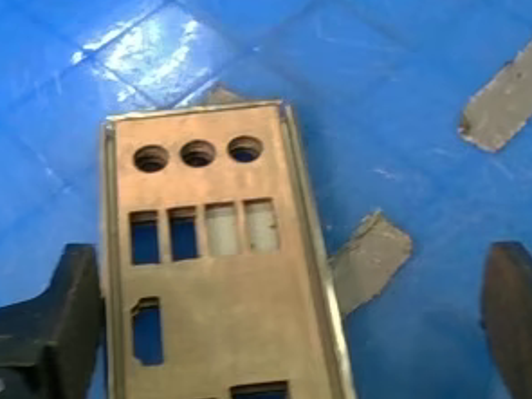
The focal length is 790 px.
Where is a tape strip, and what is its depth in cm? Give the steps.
Position in the image: (366, 259)
Endpoints: (343, 248), (387, 285)
Size in the image = sqrt((387 - 343)^2 + (285 - 248)^2) = 57 px
Actual size: about 1.2 cm
Distance = focal length * actual size / size in the image = 790 * 1.2 / 57 = 16.6 cm
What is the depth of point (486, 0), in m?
0.21
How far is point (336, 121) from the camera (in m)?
0.19
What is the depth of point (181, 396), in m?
0.15
